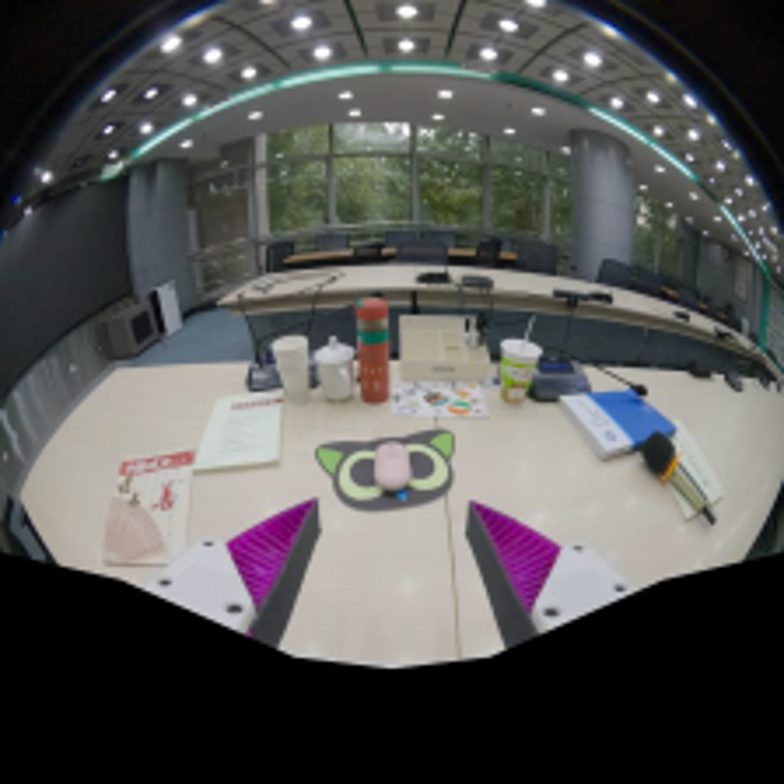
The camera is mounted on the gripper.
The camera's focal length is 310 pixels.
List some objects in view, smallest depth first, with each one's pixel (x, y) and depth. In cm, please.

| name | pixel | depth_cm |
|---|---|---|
| pink computer mouse | [390, 460] | 46.9 |
| cat face mouse pad | [348, 463] | 51.3 |
| blue book | [614, 421] | 54.3 |
| red thermos bottle | [372, 313] | 57.7 |
| pale green booklet | [243, 428] | 57.9 |
| white paper cup | [519, 358] | 58.5 |
| white lidded mug | [292, 351] | 60.1 |
| white lidded mug | [334, 362] | 61.9 |
| colorful sticker sheet | [463, 400] | 67.8 |
| beige box | [432, 348] | 76.7 |

